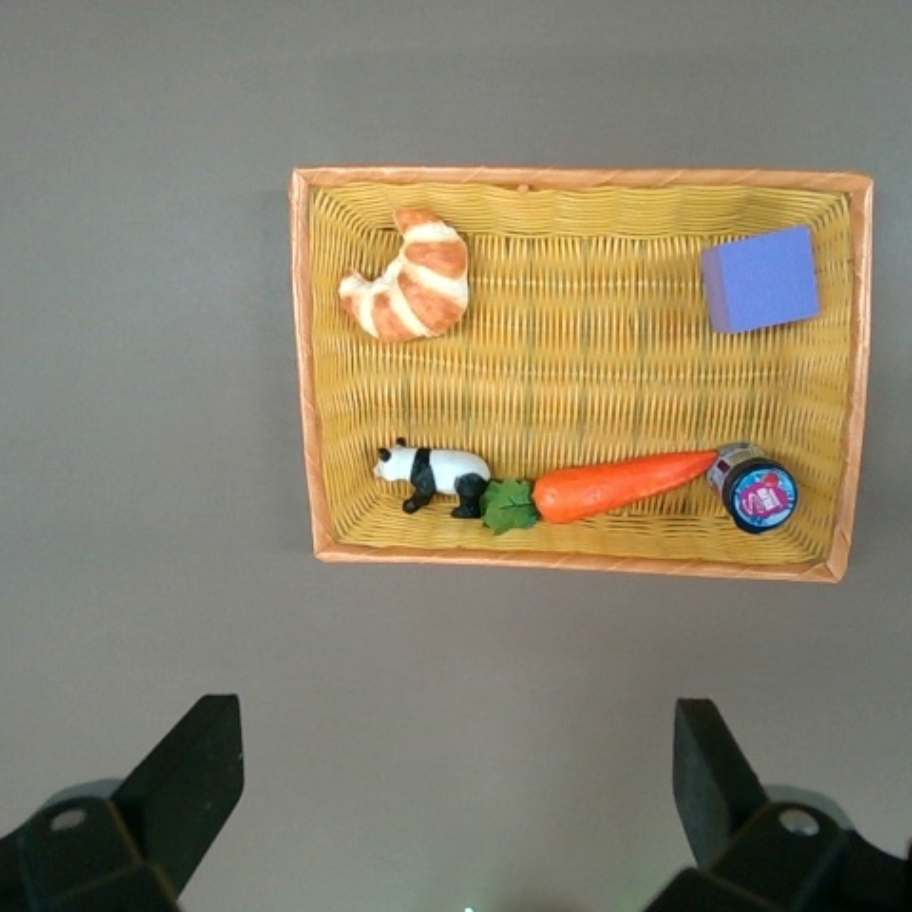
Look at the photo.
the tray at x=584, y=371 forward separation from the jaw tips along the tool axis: 422 millimetres
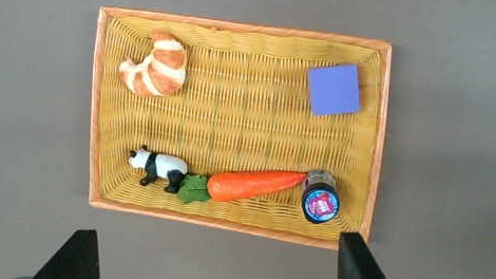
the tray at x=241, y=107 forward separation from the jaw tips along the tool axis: 444 millimetres
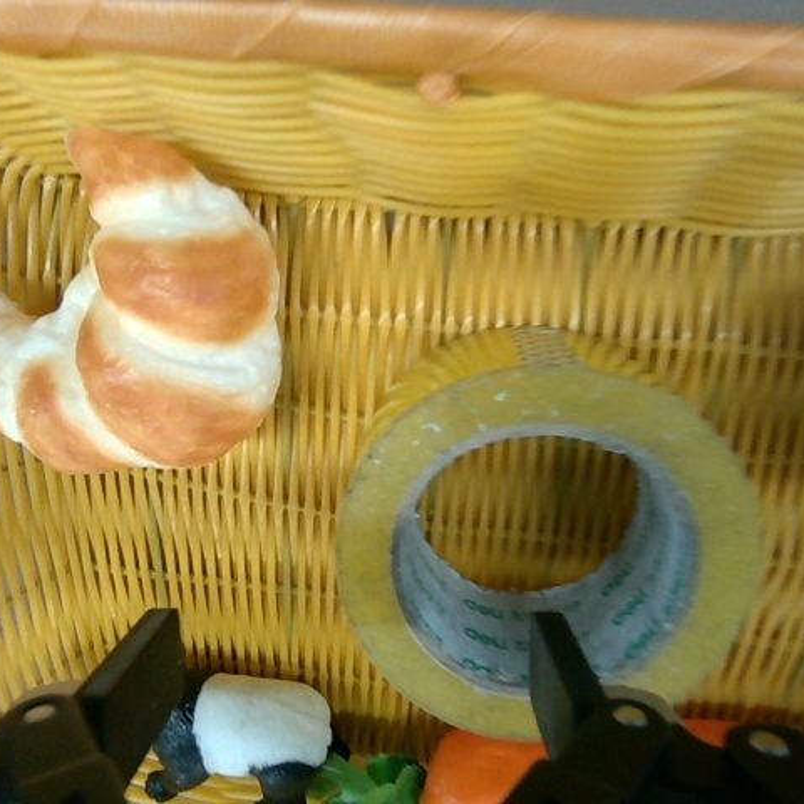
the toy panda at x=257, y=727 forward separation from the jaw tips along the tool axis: 51 millimetres
